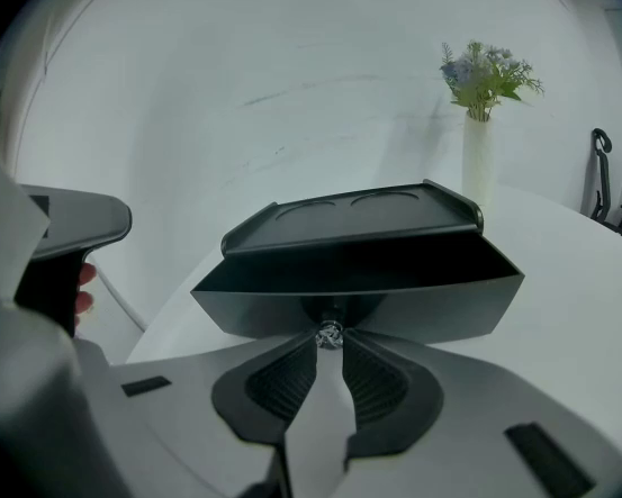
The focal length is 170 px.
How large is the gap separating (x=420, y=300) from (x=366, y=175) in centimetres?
35.4

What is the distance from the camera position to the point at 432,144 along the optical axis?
323 millimetres

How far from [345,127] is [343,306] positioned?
38.0cm

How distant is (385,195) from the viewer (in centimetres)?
19.2

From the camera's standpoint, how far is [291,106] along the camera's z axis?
1.000 ft

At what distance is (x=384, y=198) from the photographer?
0.589 feet

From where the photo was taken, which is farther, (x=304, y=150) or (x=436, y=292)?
(x=304, y=150)

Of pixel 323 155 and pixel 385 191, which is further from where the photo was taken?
pixel 323 155

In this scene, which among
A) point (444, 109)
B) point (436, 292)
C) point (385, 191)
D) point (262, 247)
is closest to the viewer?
point (436, 292)

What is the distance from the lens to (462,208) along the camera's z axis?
0.115 metres

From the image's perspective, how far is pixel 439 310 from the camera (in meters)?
0.094

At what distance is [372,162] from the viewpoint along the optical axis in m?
0.358

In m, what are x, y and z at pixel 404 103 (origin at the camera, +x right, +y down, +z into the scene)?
(0.208, -0.338, 0.285)

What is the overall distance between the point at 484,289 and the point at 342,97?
0.420m

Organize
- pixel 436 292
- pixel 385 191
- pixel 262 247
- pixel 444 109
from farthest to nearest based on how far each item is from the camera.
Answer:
pixel 444 109, pixel 385 191, pixel 262 247, pixel 436 292

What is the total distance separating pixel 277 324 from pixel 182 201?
1.520ft

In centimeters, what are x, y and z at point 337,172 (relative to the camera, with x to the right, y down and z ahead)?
(6.1, -17.9, 37.3)

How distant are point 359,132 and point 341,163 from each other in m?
0.083

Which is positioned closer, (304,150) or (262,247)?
(262,247)

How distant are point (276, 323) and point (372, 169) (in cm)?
38.5

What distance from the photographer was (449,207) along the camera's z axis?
127 mm

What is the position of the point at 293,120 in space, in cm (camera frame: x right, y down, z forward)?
(-4.4, -27.9, 32.0)

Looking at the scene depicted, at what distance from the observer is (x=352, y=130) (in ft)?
1.071
